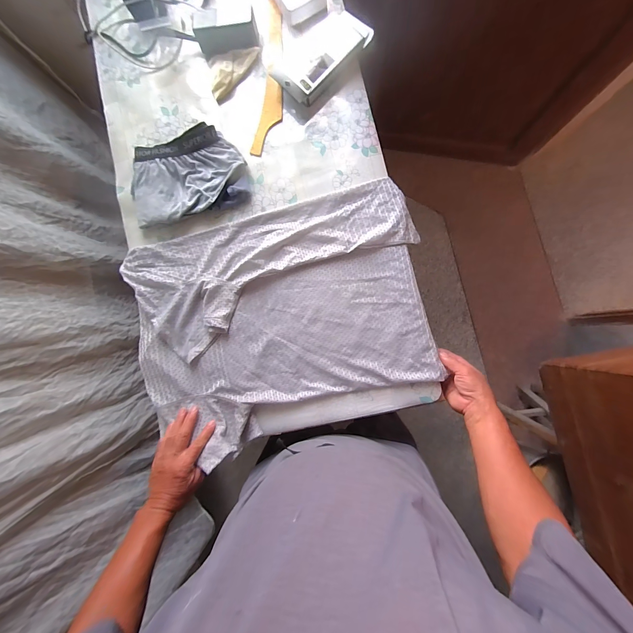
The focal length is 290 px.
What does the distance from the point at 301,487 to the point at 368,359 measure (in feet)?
0.962

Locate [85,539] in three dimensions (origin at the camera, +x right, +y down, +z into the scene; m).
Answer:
(-0.563, 0.544, 0.696)

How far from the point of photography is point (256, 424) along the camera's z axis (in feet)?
1.921

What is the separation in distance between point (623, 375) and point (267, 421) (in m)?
0.746

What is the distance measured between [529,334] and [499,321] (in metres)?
0.152

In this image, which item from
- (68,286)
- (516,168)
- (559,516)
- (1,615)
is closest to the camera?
(559,516)

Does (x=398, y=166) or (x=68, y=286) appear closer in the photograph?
(x=68, y=286)

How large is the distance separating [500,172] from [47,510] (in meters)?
2.058

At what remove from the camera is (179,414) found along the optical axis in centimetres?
58.2

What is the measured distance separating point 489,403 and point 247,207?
617mm

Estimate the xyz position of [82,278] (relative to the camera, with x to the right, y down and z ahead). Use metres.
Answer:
(-0.747, -0.122, 0.910)

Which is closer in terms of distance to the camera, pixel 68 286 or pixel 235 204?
pixel 235 204

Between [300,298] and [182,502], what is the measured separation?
1.411ft

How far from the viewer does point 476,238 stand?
1422 mm

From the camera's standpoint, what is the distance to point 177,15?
677 millimetres

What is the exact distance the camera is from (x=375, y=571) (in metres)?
0.237

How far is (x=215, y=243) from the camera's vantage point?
627 mm

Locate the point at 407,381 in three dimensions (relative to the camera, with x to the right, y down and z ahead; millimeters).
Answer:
(179, 128, 562)

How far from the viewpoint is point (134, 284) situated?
0.623 m

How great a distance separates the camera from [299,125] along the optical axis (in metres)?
0.636

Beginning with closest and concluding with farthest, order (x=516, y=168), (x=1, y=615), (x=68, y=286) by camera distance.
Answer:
(x=1, y=615)
(x=68, y=286)
(x=516, y=168)

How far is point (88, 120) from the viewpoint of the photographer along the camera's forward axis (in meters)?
1.071

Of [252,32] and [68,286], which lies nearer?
[252,32]
